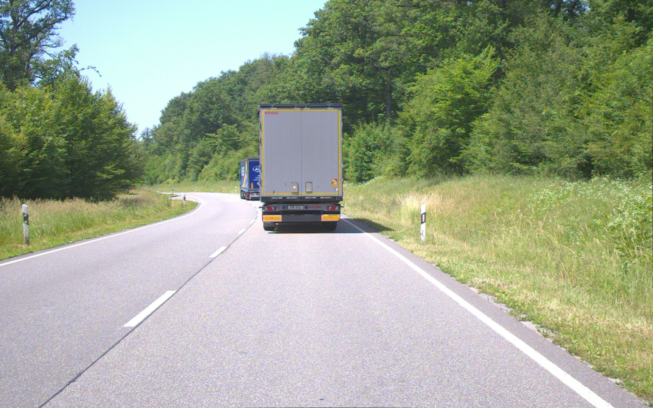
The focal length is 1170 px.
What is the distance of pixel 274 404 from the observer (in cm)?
810

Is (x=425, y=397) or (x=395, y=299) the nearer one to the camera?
(x=425, y=397)

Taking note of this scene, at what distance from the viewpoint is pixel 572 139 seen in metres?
43.5

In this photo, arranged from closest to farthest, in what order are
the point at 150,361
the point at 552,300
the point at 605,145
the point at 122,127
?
1. the point at 150,361
2. the point at 552,300
3. the point at 605,145
4. the point at 122,127

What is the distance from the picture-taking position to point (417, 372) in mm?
9490

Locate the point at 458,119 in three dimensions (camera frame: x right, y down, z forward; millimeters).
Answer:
(7452, -4424, 64832)

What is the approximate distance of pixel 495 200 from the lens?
42.4 metres

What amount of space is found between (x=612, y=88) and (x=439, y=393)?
33806mm

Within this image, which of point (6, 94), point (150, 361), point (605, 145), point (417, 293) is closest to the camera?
point (150, 361)

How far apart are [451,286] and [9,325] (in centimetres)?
725

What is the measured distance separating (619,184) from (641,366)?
24.3 meters

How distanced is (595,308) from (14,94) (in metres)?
48.5

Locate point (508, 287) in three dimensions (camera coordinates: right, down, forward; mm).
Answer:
(2714, 1283, 17181)

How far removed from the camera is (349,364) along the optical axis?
9878mm

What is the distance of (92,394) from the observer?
8.42m

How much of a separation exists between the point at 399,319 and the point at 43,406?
586cm

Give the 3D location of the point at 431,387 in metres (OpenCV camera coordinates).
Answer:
(0.81, 1.41, 8.78)

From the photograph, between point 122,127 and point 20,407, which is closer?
point 20,407

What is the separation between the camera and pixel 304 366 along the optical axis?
9672mm

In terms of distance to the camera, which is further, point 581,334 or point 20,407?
point 581,334

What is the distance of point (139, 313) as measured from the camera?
44.8 feet

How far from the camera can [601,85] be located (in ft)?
138

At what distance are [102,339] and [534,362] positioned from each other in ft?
13.7
